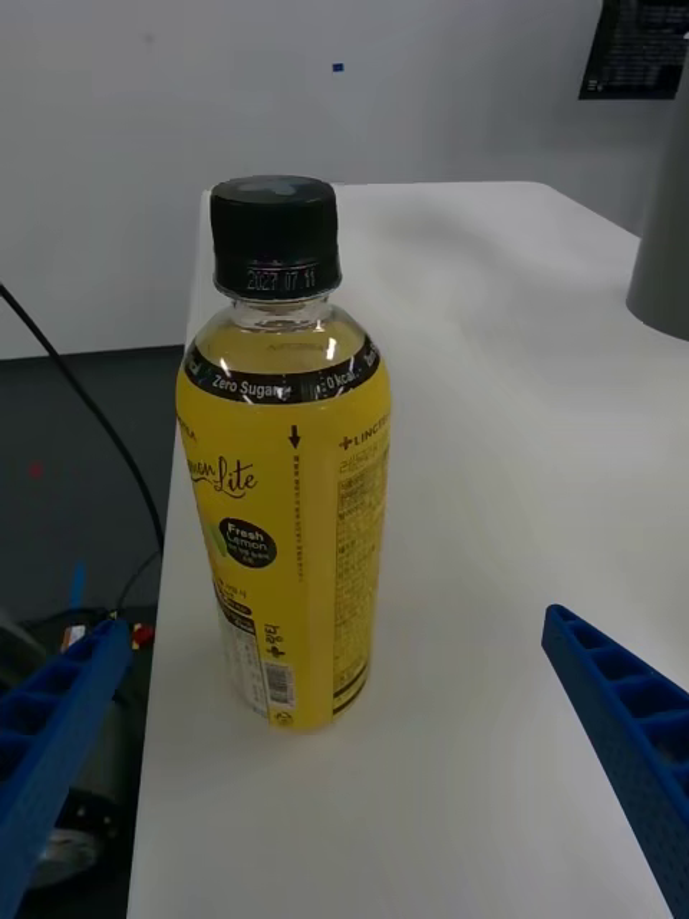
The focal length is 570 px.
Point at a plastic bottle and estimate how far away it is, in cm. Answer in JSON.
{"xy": [286, 422], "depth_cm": 14.0}
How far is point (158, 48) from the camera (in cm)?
143.6
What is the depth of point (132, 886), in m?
0.188
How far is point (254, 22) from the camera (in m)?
1.449
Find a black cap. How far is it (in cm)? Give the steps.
Pixel: (259, 237)
Opposite edges: (214, 241), (336, 233)
Size in pixels = √((336 − 214)² + (241 − 233)²) = 122 px
True size ≈ 2.9 cm
Distance = focal length × true size ÷ size in pixels = 570 × 2.9 ÷ 122 = 13.5 cm
